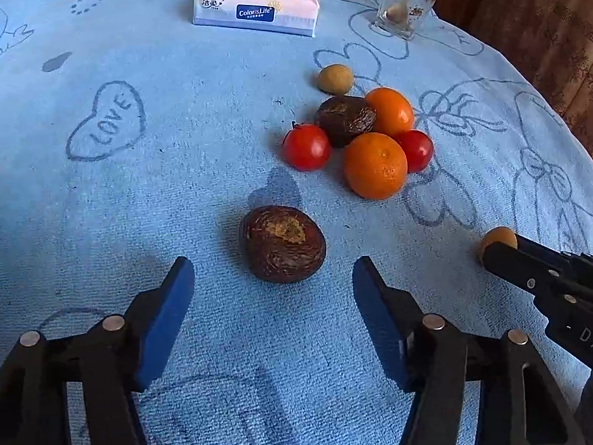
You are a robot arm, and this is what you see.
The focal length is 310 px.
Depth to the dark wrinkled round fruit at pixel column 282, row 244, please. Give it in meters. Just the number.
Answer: 0.130
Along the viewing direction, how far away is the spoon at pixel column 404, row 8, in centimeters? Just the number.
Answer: 31.4
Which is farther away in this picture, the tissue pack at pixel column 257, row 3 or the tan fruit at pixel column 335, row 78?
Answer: tissue pack
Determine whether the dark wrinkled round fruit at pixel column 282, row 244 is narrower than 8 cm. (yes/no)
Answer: Yes.
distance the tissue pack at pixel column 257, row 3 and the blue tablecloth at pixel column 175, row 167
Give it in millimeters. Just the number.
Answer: 194
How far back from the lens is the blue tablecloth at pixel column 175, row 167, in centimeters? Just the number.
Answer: 17.5
